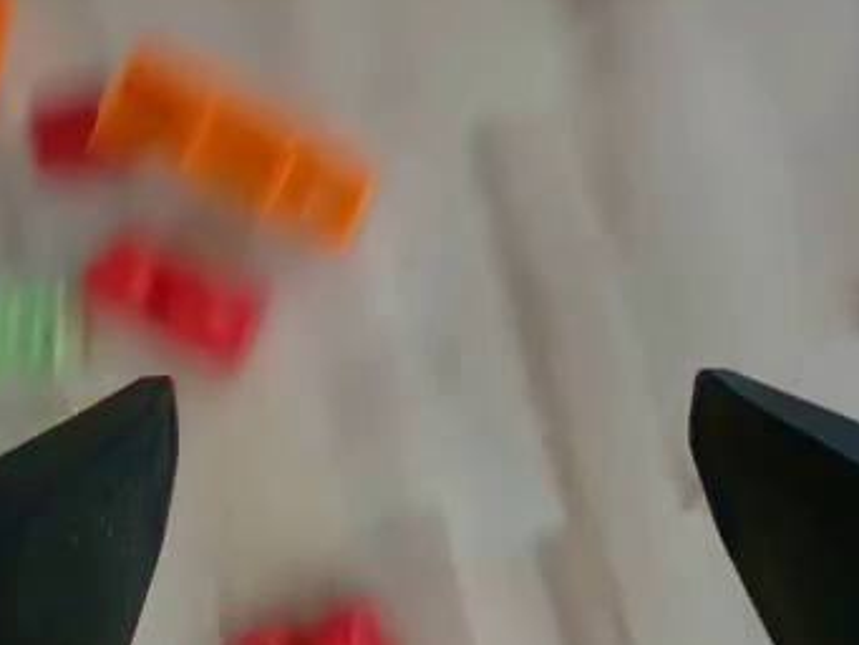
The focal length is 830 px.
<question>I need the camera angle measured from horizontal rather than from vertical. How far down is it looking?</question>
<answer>88 deg.</answer>
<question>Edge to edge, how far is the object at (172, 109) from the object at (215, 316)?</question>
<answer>23 mm.</answer>
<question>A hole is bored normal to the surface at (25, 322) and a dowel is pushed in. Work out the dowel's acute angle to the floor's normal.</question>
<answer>5 deg.</answer>
